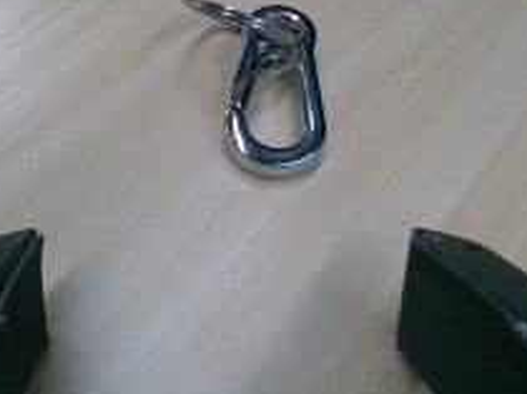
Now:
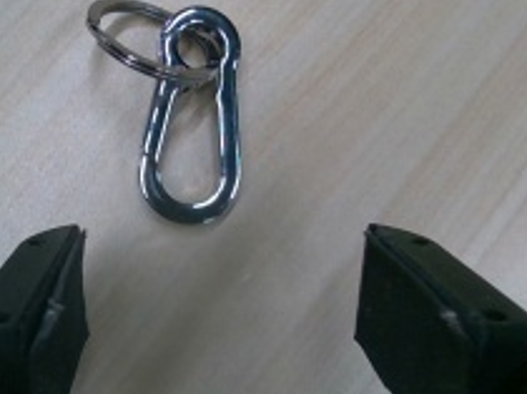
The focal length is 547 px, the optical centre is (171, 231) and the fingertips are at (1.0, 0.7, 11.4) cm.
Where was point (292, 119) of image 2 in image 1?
[369, 100]
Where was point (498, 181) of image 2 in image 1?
out of view
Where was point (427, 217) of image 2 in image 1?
out of view
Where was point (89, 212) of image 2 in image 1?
[175, 163]
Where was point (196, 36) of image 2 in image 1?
[278, 33]
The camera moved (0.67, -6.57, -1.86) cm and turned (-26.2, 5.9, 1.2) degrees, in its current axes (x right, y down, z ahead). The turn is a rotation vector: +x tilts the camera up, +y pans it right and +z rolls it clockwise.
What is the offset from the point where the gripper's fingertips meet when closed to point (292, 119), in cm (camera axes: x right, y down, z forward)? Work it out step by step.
Match in image 1: (369, 100)
Lens distortion: small
Corrected for the turn = (369, 100) rotated by (26.2, -5.9, -1.2) degrees = (342, -216)
Shift in y = -216 − 119 = -335 px
Pixels from centre = -216 − 231 = -447 px
Depth = (focal length × move down − pixels from centre × move ahead) ÷ shift = (547 × (-6.57) − (-447) × (-1.86)) ÷ (-335) = (-3593.79 − 831.42) ÷ (-335) = -4425.21 ÷ (-335) = 13.2 cm
Right of the camera = (x − centre x) × depth ÷ focal length = (292 − 171) × 13.2 ÷ 547 = 2.9 cm
Down from the camera = (y − centre y) × depth ÷ focal length = (119 − 231) × 13.2 ÷ 547 = -2.7 cm
From the fingertips = (right, down, depth) − fingertips = (2.9, -2.7, 13.2) − (1.0, 0.7, 11.4) = (1.9, -3.4, 1.8) cm
Would the fingertips close on that exact spot? no
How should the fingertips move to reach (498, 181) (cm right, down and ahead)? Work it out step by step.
Match in image 1: out of view, so can't triangulate
Depth ≈ 13.6 cm
Right of the camera = (x − centre x) × depth ÷ focal length = (498 − 171) × 13.6 ÷ 547 = 8.1 cm
Down from the camera = (y − centre y) × depth ÷ focal length = (181 − 231) × 13.6 ÷ 547 = -1.2 cm
From the fingertips = (right, down, depth) − fingertips = (8.1, -1.2, 13.6) − (1.0, 0.7, 11.4) = (7.1, -1.9, 2.2) cm
Would the fingertips close on that exact spot? no
